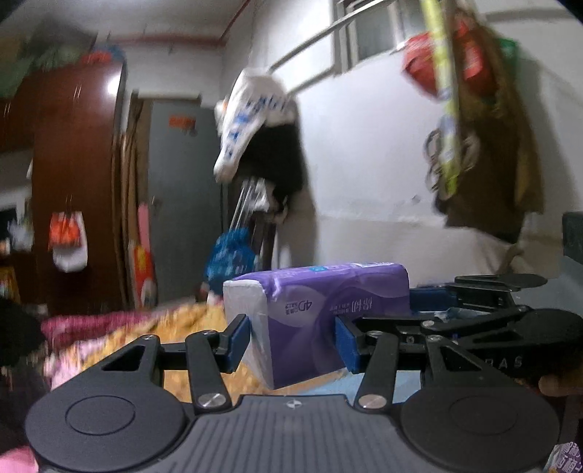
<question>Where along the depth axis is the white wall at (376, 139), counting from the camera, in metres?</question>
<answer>Looks like 0.934 m.</answer>
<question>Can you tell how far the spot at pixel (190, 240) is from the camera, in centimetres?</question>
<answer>The spot at pixel (190, 240) sits about 252.1 cm away.</answer>
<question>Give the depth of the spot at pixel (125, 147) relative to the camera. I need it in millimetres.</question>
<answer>About 2057 mm from the camera.</answer>
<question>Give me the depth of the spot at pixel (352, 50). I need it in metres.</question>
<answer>Roughly 1.014 m from the viewpoint.</answer>
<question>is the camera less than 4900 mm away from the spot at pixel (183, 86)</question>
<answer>Yes.</answer>
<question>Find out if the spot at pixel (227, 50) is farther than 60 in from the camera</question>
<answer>Yes.</answer>
